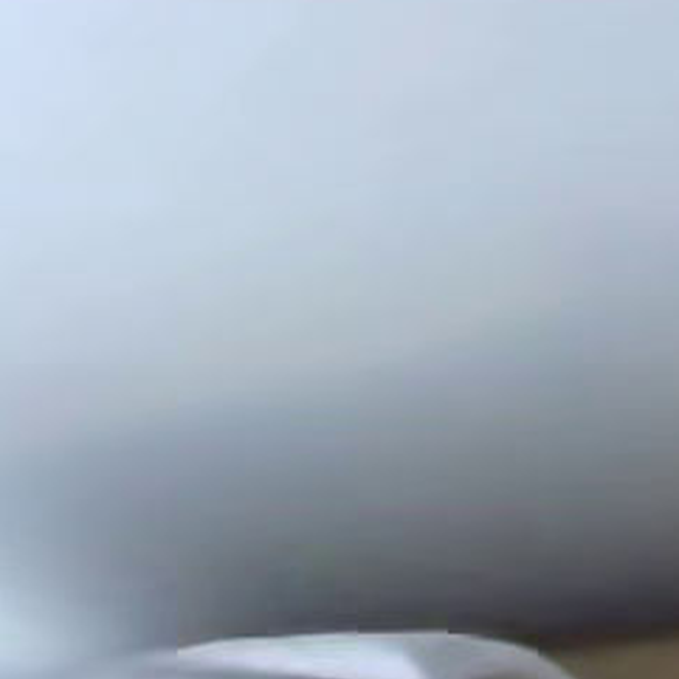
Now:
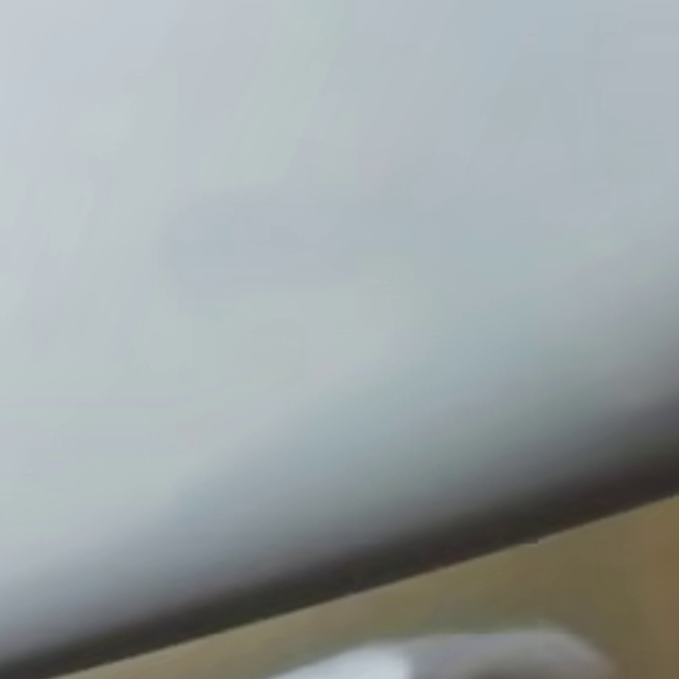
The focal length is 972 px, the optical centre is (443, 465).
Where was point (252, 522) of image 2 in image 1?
[532, 605]
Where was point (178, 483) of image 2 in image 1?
[506, 579]
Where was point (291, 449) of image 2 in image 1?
[566, 574]
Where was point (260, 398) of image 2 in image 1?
[562, 549]
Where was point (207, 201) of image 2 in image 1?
[573, 470]
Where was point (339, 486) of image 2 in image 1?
[581, 595]
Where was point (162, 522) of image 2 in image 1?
[487, 596]
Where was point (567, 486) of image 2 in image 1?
out of view
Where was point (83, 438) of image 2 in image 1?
[472, 549]
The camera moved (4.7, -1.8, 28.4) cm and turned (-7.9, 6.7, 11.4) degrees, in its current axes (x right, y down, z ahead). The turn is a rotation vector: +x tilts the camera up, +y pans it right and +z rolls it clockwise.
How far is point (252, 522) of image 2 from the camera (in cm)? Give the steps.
Match in image 1: (532, 605)
Lens distortion: small
With the camera's turn undone = (532, 605) rotated by (7.9, -6.7, -11.4) degrees = (431, 462)
Shift in x = 431 - 252 = 179 px
Pixels from centre = 431 - 443 = -12 px
Depth = (focal length * move right - pixels from centre * move ahead) / shift = (972 * 4.7 - (-12) * 28.4) / 179 = (4568.4 - (-340.8)) / 179 = 4909.2 / 179 = 27.4 cm
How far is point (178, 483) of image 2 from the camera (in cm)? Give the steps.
Match in image 1: (506, 579)
Lens distortion: small
With the camera's turn undone = (506, 579) rotated by (7.9, -6.7, -11.4) degrees = (401, 442)
Shift in x = 401 - 178 = 223 px
Pixels from centre = 401 - 443 = -42 px
Depth = (focal length * move right - pixels from centre * move ahead) / shift = (972 * 4.7 - (-42) * 28.4) / 223 = (4568.4 - (-1192.8)) / 223 = 5761.2 / 223 = 25.8 cm
